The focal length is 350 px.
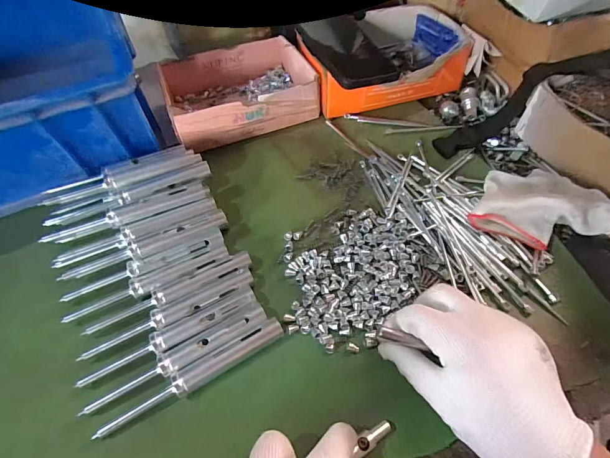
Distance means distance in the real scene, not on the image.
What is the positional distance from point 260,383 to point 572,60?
1.464ft

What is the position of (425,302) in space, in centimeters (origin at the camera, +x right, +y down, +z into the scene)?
(8.4, 5.2, 24.6)

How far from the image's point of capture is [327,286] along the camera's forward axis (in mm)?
309

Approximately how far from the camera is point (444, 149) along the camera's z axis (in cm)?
39.4

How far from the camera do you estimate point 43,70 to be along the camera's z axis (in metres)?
0.452

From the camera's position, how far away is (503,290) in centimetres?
29.6

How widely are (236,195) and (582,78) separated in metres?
0.387

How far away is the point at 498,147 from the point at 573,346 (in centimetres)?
22.8

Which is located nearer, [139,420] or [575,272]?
[139,420]

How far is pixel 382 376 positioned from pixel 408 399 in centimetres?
2.3

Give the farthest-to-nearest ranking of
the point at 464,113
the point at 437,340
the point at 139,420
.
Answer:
the point at 464,113, the point at 139,420, the point at 437,340

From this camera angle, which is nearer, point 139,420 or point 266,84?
point 139,420

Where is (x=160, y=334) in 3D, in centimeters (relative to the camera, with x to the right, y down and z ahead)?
(-11.5, 8.4, 28.0)

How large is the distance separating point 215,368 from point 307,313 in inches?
3.28

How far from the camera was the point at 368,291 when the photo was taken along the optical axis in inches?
11.90

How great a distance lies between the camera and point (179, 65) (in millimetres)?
450

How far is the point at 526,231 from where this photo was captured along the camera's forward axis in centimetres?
31.1

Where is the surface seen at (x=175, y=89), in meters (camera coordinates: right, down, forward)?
(-0.172, -0.186, 0.468)

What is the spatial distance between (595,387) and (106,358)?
1.249ft

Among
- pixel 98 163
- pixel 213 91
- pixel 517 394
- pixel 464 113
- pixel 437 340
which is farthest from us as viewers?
pixel 213 91

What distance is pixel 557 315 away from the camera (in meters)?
0.285

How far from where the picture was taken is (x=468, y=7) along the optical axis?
45.6cm

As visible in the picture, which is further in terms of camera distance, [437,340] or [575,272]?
[575,272]
